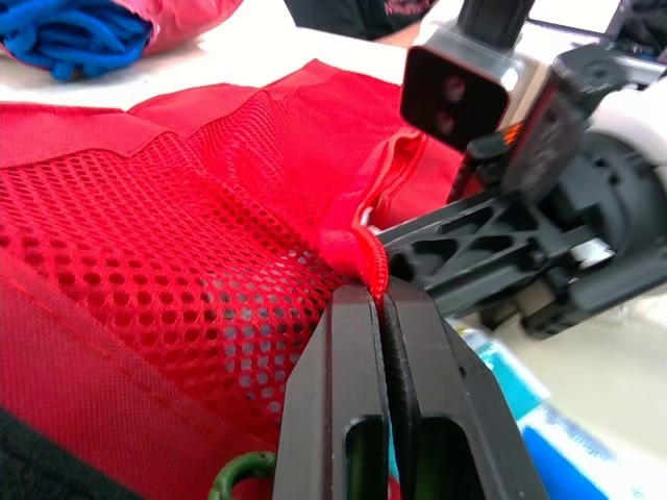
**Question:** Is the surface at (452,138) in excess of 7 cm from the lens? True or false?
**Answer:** true

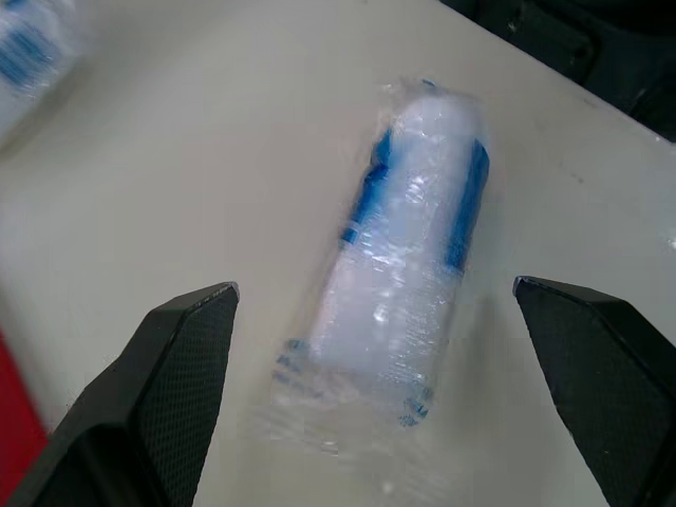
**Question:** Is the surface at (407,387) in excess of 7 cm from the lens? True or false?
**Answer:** true

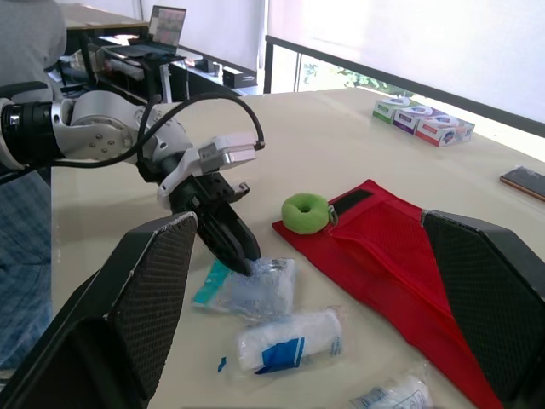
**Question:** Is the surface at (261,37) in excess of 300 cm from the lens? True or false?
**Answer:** false

